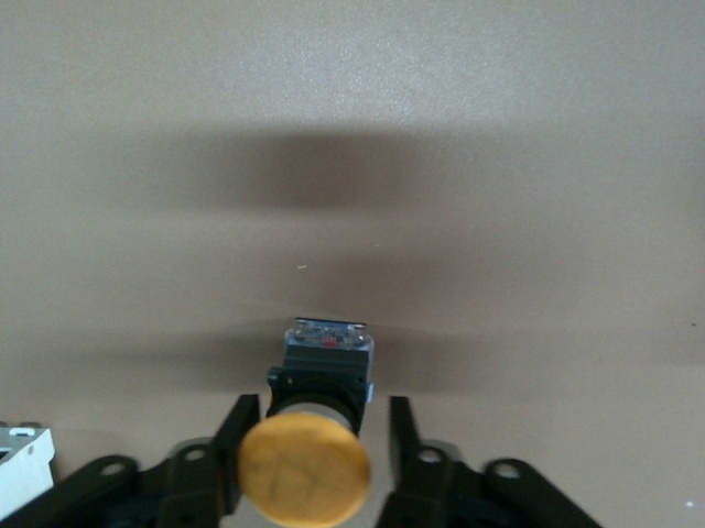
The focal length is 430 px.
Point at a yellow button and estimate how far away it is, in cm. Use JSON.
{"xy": [305, 471], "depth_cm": 11.8}
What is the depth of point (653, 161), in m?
0.170
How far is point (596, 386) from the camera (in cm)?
20.1
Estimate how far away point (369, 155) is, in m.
0.169
